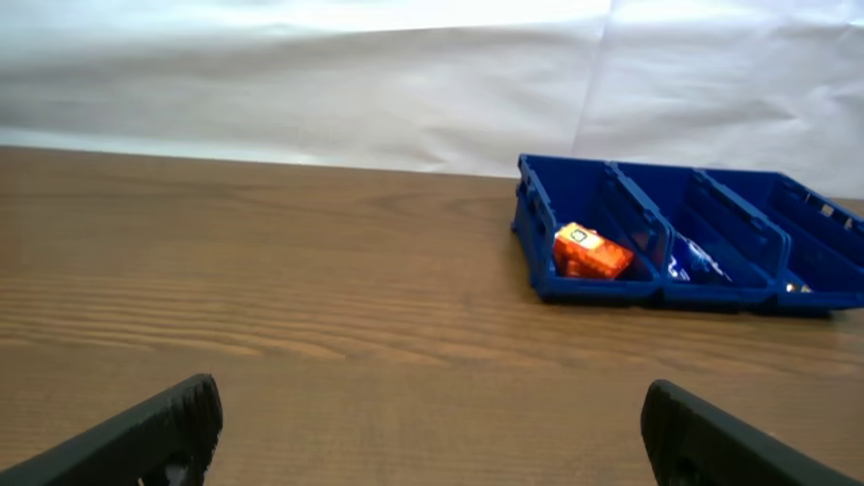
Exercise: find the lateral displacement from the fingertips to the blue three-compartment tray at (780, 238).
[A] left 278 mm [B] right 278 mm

B

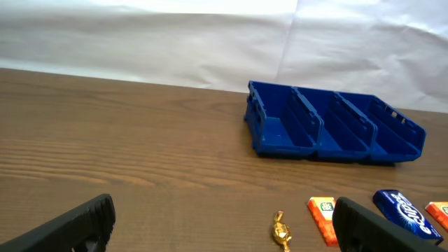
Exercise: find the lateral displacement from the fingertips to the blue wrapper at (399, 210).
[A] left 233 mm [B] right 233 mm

B

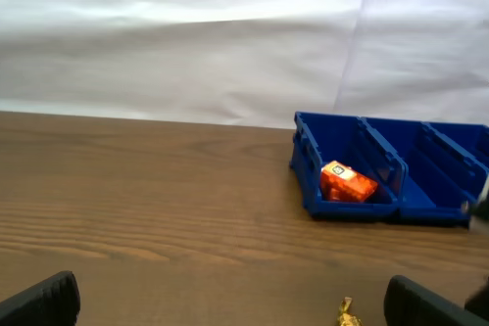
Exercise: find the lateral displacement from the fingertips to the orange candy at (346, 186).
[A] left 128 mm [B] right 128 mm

B

